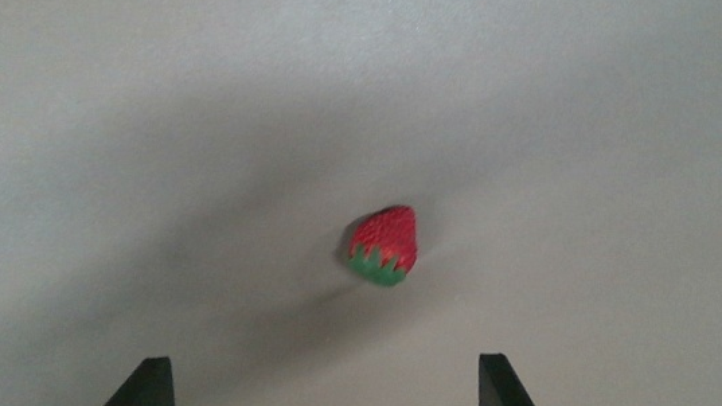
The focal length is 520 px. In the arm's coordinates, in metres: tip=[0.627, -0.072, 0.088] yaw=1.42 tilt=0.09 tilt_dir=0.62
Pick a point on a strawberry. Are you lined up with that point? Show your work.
Strawberry: at (382, 249)
Going straight down, the gripper lands at: (324, 259)
Offset right in the picture: about 0.026 m
Offset up in the picture: about 0.012 m
Picture right, in the arm's axes = (cos(yaw), sin(yaw)) = (cos(1.42), sin(1.42)) = (0.150, 0.989)
Picture up, in the arm's axes = (-sin(yaw), cos(yaw)) = (-0.989, 0.150)
Move = offset right * picture right + offset up * picture up = 0.026 * (0.150, 0.989) + 0.012 * (-0.989, 0.150) = (-0.008, 0.028) m
Goal = tip + move = (0.627, -0.072) + (-0.008, 0.028) = (0.619, -0.044) m
Distance to move = sqrt((-0.008)^2 + 0.028^2) = 0.029 m
Lined up (within 0.02 m)? 0.029 >= 0.02, so no
